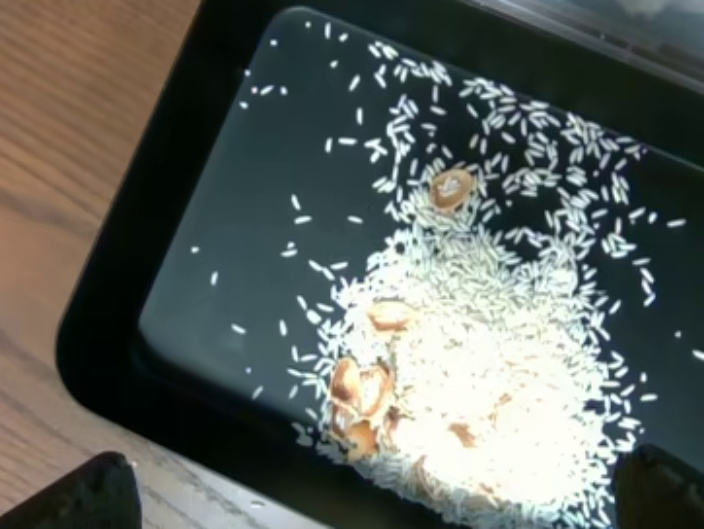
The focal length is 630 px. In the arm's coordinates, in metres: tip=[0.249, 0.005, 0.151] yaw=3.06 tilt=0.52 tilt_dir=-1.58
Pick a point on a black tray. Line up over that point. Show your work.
Black tray: at (135, 240)
Spot straight below the gripper: (385, 366)
Error right in the picture ≈ -0.096 m
Error up in the picture ≈ 0.048 m
Picture right, in the arm's axes = (cos(yaw), sin(yaw)) = (cos(3.06), sin(3.06)) = (-0.997, 0.082)
Picture up, in the arm's axes = (-sin(yaw), cos(yaw)) = (-0.082, -0.997)
Move = error right × picture right + error up × picture up = -0.096 × (-0.997, 0.082) + 0.048 × (-0.082, -0.997) = (0.092, -0.056) m
Target = tip + move = (0.249, 0.005) + (0.092, -0.056) = (0.341, -0.051) m
Length of the move = √(0.092² + (-0.056)²) = 0.108 m
Already lined up (within 0.02 m)? 0.108 ≥ 0.02, so no
